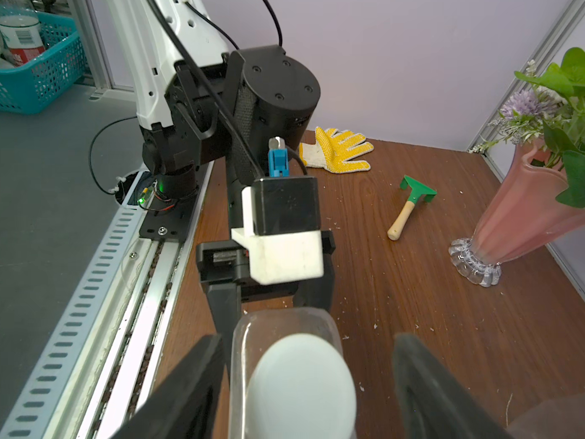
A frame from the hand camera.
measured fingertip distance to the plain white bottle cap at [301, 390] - 1.1 centimeters.
